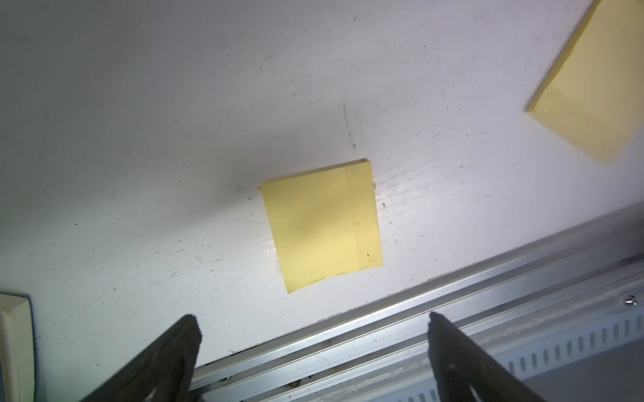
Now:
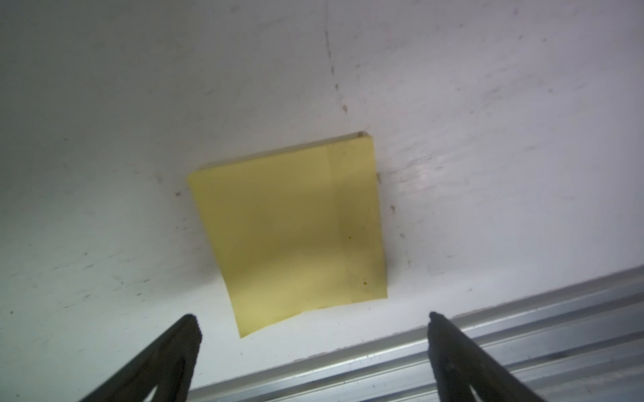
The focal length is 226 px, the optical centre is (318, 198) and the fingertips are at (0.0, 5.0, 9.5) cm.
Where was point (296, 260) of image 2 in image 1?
[323, 240]
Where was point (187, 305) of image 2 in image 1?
[247, 277]
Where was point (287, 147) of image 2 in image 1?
[320, 168]
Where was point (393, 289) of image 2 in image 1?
[386, 259]
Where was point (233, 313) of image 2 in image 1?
[283, 279]
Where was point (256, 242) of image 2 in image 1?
[299, 228]
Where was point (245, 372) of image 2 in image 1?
[282, 333]
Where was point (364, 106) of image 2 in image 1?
[365, 144]
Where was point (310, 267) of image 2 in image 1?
[332, 245]
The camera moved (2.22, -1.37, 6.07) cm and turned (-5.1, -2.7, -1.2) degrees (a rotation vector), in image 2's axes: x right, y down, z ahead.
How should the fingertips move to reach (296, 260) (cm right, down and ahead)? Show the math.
Same point in image 1: (323, 240)
Lens distortion: small
Corrected for the turn = (323, 240) rotated by (5.1, 2.7, 1.2) degrees = (333, 220)
Parallax in y = 220 - 260 = -40 px
Pixels from centre = 220 - 198 = 22 px
Depth = (focal length × move down - pixels from centre × move ahead) / parallax = (226 × (-1.37) - 22 × 6.07) / (-40) = (-309.62 - 133.54) / (-40) = -443.16 / (-40) = 11.1 cm
Right of the camera = (x - centre x) × depth / focal length = (296 - 318) × 11.1 / 226 = -1.1 cm
Down from the camera = (y - centre y) × depth / focal length = (260 - 198) × 11.1 / 226 = 3.0 cm
From the fingertips = (right, down, depth) - fingertips = (-1.1, 3.0, 11.1) - (0.0, 5.0, 9.5) = (-1.1, -2.0, 1.6) cm
Would the fingertips close on that exact spot? no
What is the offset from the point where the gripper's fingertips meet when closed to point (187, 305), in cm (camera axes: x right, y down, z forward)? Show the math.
Same point in image 1: (247, 277)
Lens distortion: small
Corrected for the turn = (247, 277) rotated by (5.1, 2.7, 1.2) degrees = (259, 253)
Parallax in x = 259 - 187 = 72 px
Pixels from centre = 259 - 318 = -59 px
Depth = (focal length × move right - pixels from centre × move ahead) / parallax = (226 × 2.22 - (-59) × 6.07) / 72 = (501.72 - (-358.13)) / 72 = 859.85 / 72 = 11.9 cm
Right of the camera ≈ -6.9 cm
Down from the camera ≈ 5.3 cm
From the fingertips = (right, down, depth) - fingertips = (-6.9, 5.3, 11.9) - (0.0, 5.0, 9.5) = (-6.9, 0.3, 2.4) cm
Would the fingertips close on that exact spot? no
